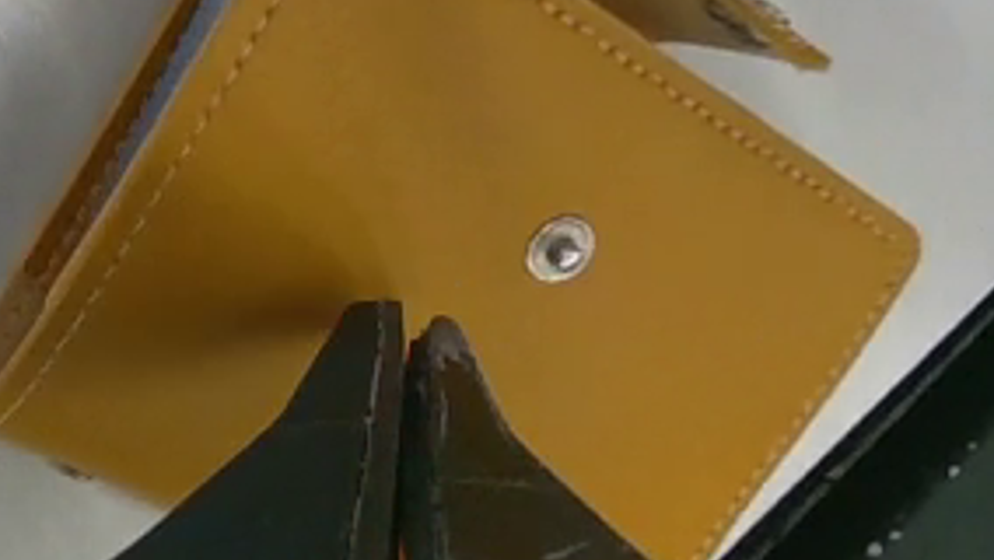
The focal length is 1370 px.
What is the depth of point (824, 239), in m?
0.175
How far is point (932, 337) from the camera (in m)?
0.248
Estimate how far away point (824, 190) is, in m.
0.174
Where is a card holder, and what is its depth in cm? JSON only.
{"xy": [407, 159], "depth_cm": 15.4}
